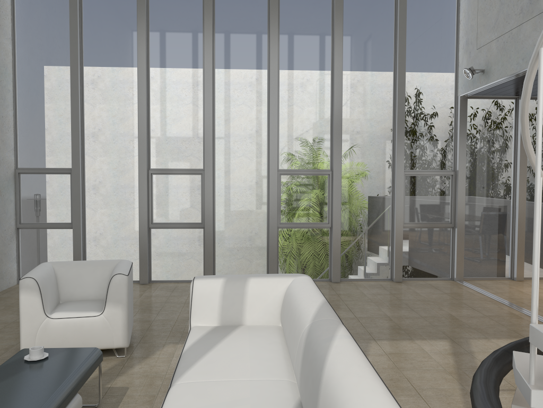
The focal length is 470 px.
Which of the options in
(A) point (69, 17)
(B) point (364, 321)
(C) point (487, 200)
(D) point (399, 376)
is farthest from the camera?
(C) point (487, 200)

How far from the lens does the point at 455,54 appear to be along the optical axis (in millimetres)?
6841

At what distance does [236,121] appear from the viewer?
6.72 m

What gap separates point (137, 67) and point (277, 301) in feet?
14.6

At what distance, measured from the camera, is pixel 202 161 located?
671cm

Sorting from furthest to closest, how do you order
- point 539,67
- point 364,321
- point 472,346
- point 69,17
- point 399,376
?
point 69,17
point 364,321
point 472,346
point 399,376
point 539,67

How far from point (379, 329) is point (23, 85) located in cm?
567

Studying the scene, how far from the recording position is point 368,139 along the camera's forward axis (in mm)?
6834

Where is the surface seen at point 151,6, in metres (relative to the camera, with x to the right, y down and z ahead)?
(-1.67, -2.76, 6.57)

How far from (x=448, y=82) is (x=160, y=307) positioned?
5.07 metres

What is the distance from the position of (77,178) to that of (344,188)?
377 centimetres

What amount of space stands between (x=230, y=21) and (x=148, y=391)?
5156mm

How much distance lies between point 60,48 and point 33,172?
1758 mm

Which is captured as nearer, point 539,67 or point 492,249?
point 539,67

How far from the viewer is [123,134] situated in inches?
261

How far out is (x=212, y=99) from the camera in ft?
21.5

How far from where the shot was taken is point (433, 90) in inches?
270

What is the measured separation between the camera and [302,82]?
6741mm

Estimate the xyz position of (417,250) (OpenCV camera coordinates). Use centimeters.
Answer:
(215, 69, 695)

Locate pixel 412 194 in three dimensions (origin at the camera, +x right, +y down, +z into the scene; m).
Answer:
(2.07, -0.14, 6.91)

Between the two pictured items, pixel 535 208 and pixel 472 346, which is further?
pixel 472 346

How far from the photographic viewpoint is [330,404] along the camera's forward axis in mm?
1703

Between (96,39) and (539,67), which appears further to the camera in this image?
(96,39)
